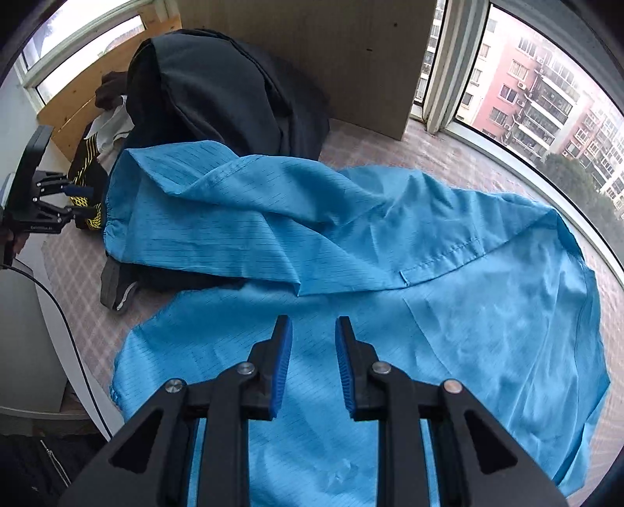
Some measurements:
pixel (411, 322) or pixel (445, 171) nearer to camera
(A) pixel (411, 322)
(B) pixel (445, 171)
A
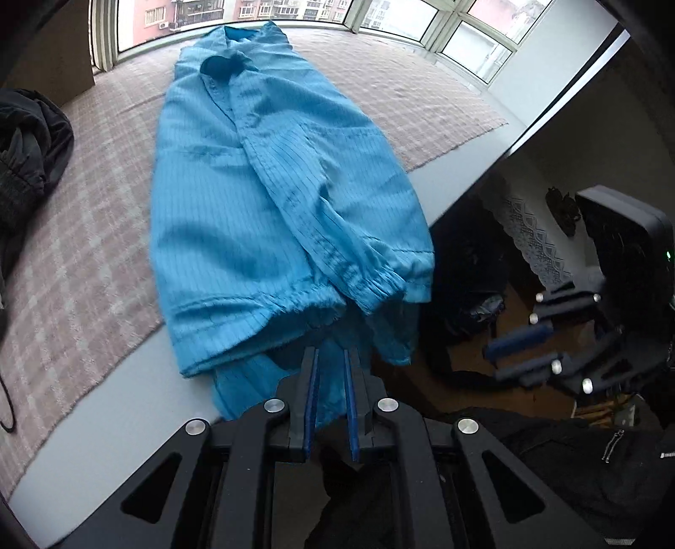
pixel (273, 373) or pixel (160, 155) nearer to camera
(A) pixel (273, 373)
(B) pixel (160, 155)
A
